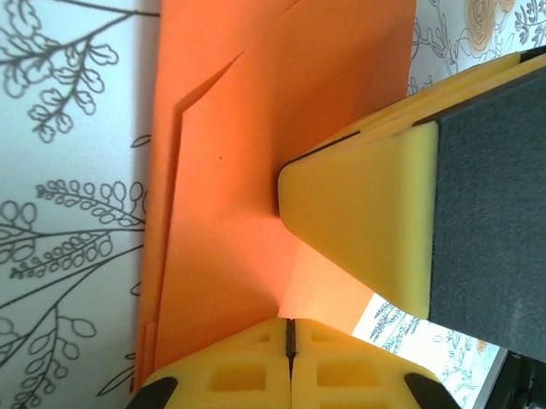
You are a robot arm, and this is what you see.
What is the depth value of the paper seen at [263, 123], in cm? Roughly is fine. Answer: I'd say 8 cm.
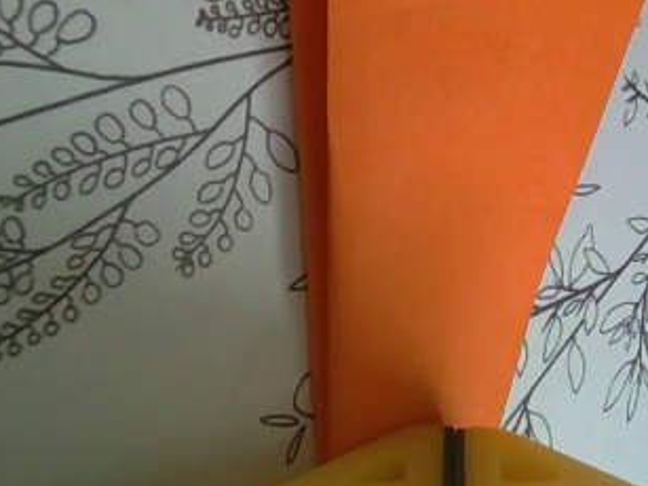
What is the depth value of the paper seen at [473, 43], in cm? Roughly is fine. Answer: I'd say 9 cm.
